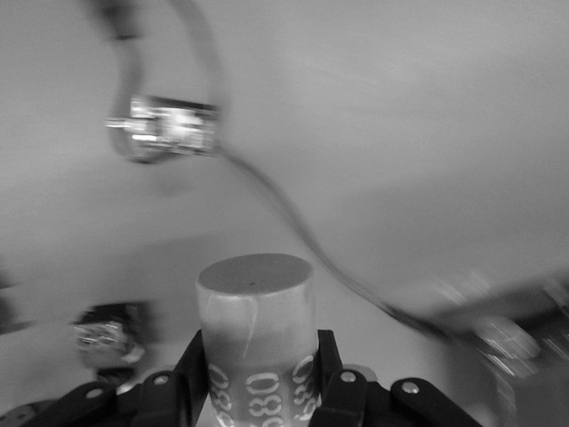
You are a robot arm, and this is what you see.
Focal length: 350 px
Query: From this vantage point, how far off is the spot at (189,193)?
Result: 25.6 cm.
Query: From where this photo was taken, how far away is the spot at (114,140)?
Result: 24.4 cm.
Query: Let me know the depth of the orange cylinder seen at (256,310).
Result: 12.0 cm.
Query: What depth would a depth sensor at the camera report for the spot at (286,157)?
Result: 25.2 cm.
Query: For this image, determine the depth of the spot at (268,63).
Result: 23.5 cm.
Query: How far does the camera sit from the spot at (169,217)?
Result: 26.1 cm.
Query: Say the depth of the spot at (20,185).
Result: 25.1 cm.
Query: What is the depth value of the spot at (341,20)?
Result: 22.9 cm.
